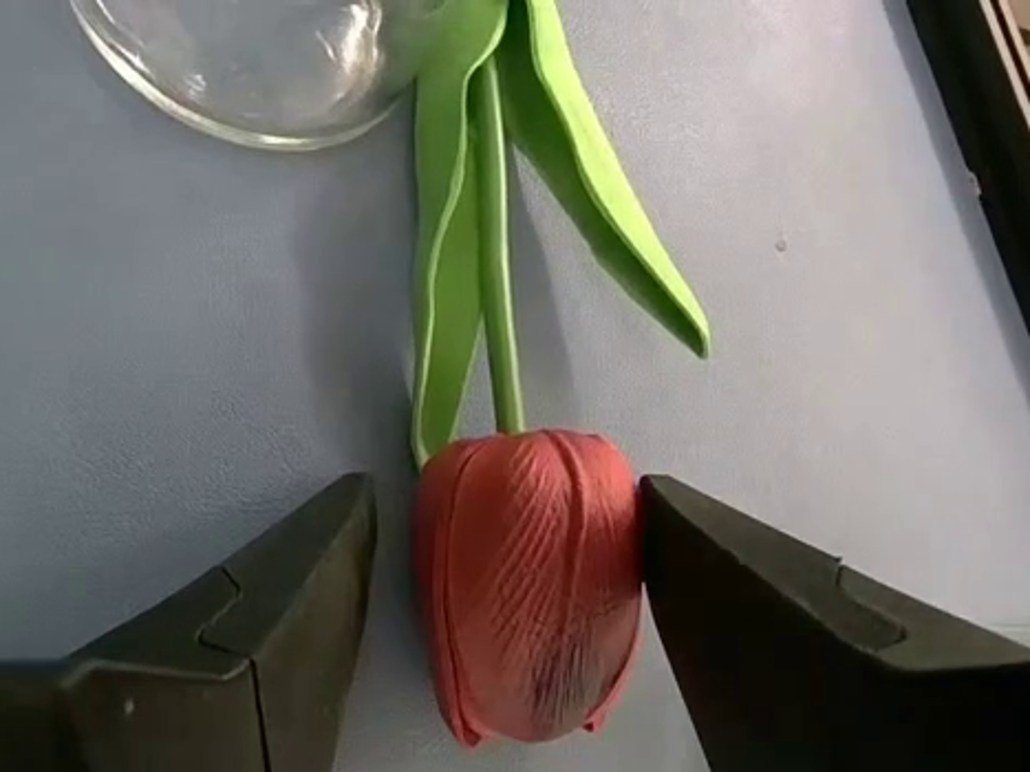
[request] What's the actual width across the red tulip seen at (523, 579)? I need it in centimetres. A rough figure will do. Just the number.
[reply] 3
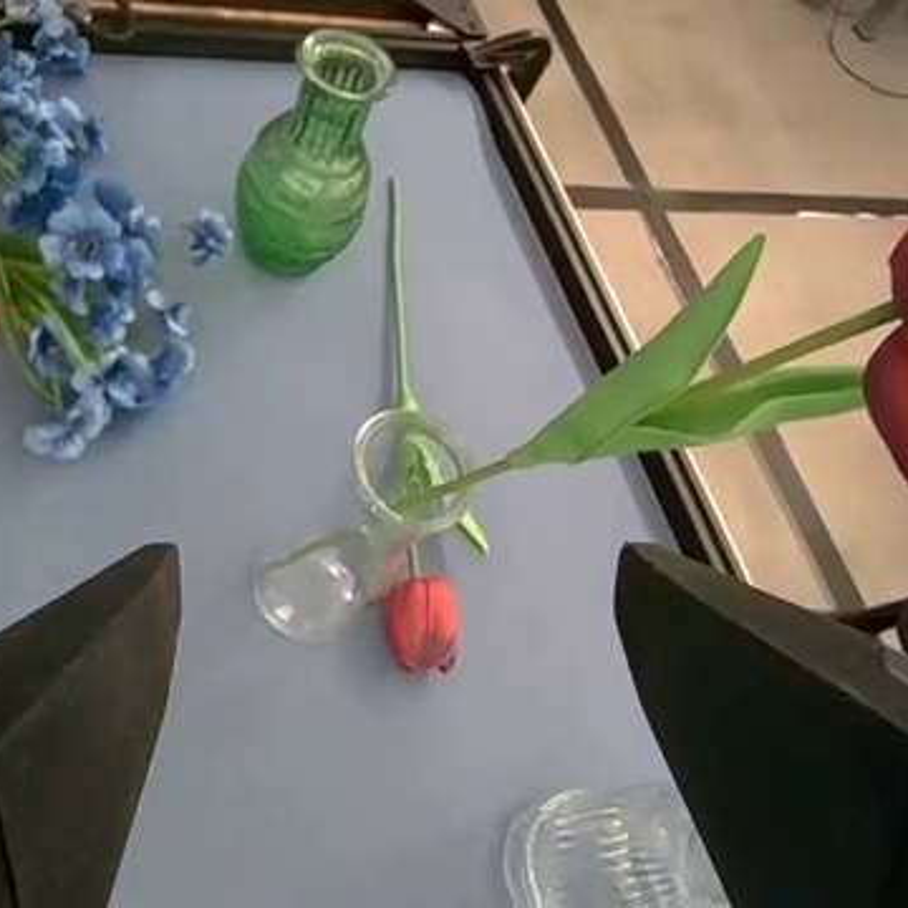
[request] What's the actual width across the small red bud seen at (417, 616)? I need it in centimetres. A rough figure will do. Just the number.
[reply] 4
